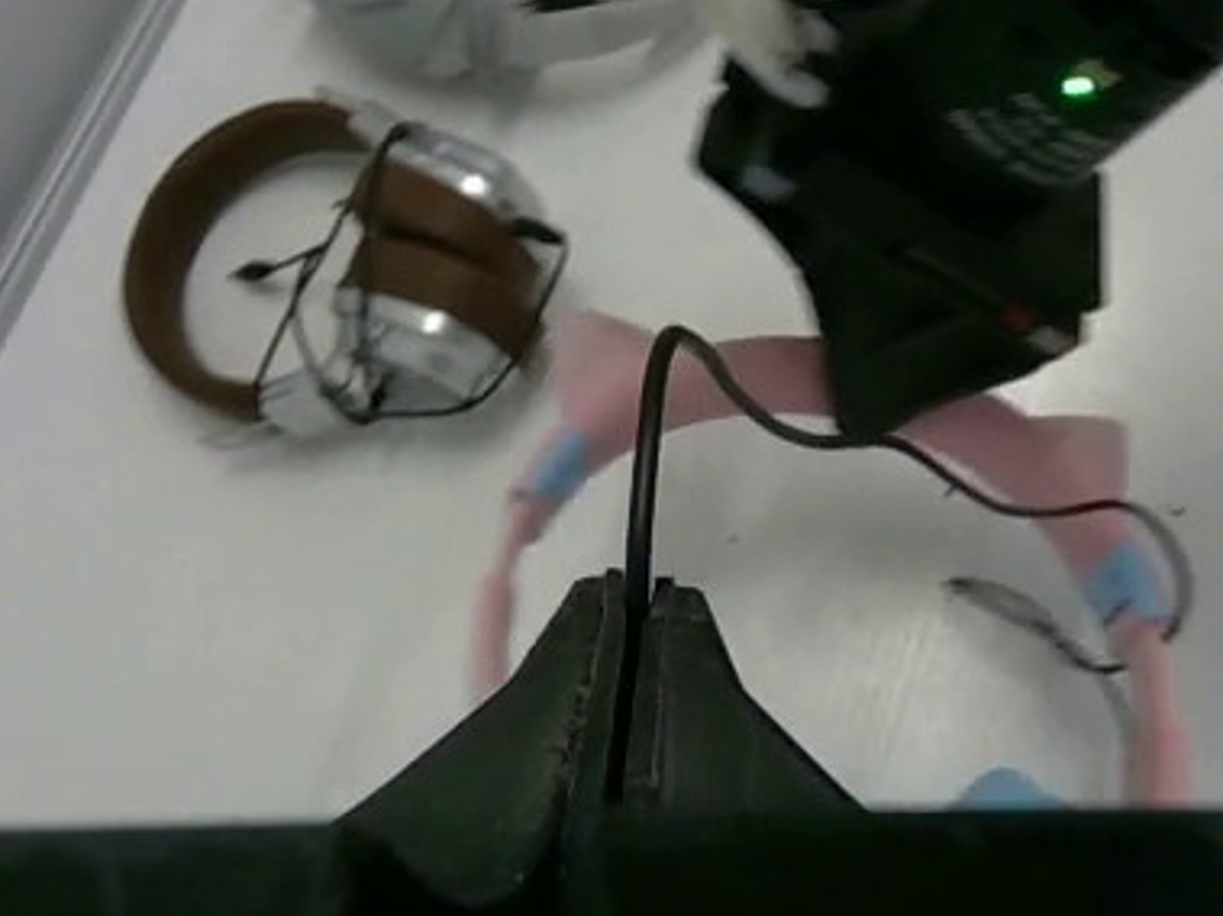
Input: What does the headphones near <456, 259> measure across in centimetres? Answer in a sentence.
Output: To fit around the headphones near <456, 259>, the fingers should spread 13.2 centimetres.
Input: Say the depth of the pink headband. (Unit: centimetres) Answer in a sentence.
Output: Looking through the camera, the pink headband is about 38.0 centimetres away.
